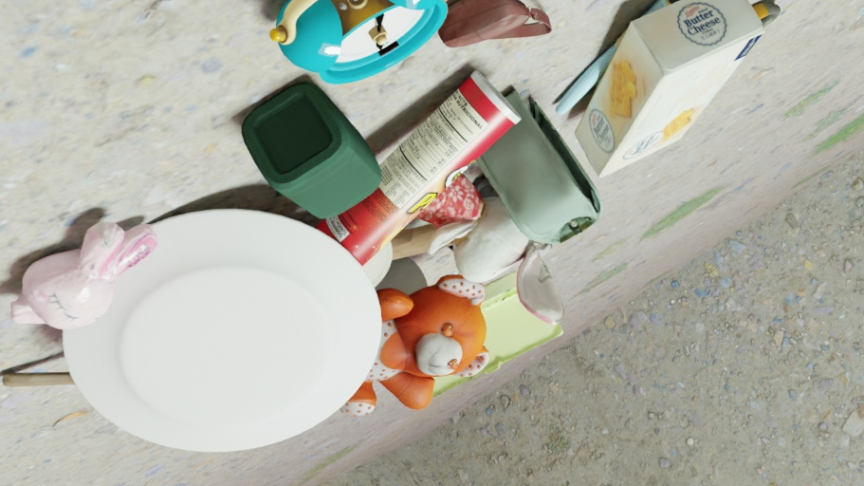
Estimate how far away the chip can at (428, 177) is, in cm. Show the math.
Edge pixels: (340, 244), (499, 93)
True size across the view ≈ 17.3 cm
Size in pixels = √((499 − 340)² + (244 − 93)²) = 219 px
Focal length ≈ 870 px
Distance from the camera = focal length × true size / size in pixels = 870 × 17.3 / 219 = 68.7 cm
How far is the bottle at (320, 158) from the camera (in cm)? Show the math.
Edge pixels: (268, 98), (351, 207)
True size across the view ≈ 9.5 cm
Size in pixels = √((351 − 268)² + (207 − 98)²) = 137 px
Distance from the camera = focal length × true size / size in pixels = 870 × 9.5 / 137 = 60.3 cm
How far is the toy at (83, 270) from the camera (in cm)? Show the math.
Edge pixels: (14, 320), (155, 233)
True size across the view ≈ 11.3 cm
Size in pixels = √((155 − 14)² + (320 − 233)²) = 166 px
Distance from the camera = focal length × true size / size in pixels = 870 × 11.3 / 166 = 59.2 cm
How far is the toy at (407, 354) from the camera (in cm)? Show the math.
Edge pixels: (344, 410), (483, 287)
True size across the view ≈ 18.7 cm
Size in pixels = √((483 − 344)² + (410 − 287)²) = 186 px
Distance from the camera = focal length × true size / size in pixels = 870 × 18.7 / 186 = 87.5 cm
